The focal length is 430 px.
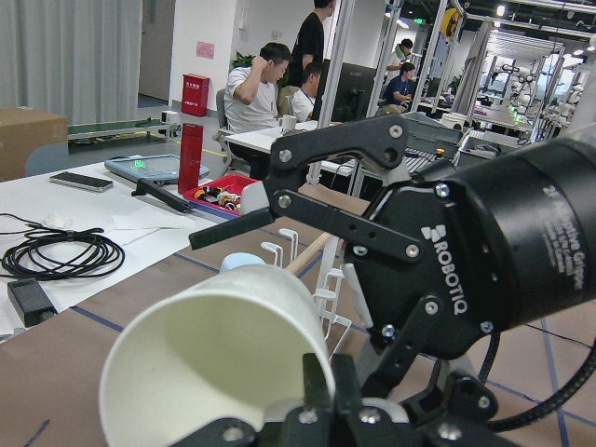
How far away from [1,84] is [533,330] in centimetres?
382.8

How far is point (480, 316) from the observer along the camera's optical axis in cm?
18.2

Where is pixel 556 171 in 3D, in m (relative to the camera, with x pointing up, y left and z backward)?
(0.021, -0.099, -0.167)

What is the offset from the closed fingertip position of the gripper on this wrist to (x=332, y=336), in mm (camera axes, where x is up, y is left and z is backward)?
(-127, -41, -554)

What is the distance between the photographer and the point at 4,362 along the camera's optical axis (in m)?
0.538

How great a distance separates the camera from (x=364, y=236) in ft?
0.566

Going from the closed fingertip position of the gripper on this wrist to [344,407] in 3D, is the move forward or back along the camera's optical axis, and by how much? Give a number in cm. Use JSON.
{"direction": "back", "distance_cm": 3.7}

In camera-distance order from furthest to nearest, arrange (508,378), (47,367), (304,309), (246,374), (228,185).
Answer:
(228,185) > (508,378) > (47,367) > (246,374) > (304,309)

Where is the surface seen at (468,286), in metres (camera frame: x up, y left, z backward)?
(-0.026, -0.071, -0.181)

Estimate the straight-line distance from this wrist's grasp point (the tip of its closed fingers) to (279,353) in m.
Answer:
0.048

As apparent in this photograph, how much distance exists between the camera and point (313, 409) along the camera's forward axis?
0.117 m

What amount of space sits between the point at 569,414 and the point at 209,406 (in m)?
0.671

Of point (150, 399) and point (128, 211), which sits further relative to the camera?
point (128, 211)

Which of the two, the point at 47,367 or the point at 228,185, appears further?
the point at 228,185

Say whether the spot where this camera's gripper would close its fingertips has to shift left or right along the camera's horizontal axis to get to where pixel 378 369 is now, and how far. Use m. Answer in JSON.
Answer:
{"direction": "right", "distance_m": 0.020}

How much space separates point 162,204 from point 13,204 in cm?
36.8

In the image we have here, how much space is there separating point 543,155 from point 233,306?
15.0 centimetres

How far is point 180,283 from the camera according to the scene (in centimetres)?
77.4

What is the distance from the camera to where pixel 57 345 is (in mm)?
581

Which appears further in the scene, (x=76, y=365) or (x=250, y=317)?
(x=76, y=365)

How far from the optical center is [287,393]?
193 mm

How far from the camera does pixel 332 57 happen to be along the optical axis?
4.218 feet

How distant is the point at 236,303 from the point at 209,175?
4.520 ft

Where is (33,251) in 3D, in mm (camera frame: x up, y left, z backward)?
(-57, 568, -917)

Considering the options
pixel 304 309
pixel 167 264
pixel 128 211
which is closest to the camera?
pixel 304 309

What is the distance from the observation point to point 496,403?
0.602 feet

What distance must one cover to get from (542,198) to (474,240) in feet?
0.095
